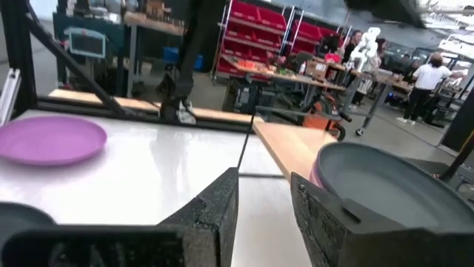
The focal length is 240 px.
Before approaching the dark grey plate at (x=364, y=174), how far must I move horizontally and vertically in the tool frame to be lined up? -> 18.0 cm right / 12.7 cm down.
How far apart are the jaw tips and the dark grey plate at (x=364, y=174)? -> Approximately 31.2 cm.
